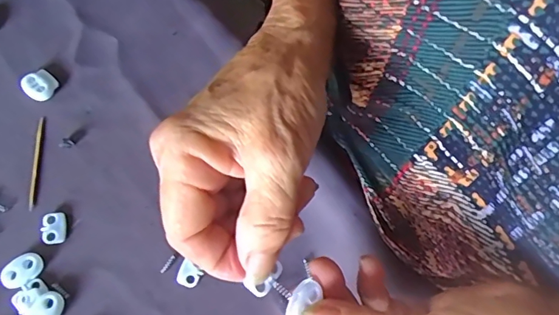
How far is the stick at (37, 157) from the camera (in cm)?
28.8
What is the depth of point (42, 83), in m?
0.302
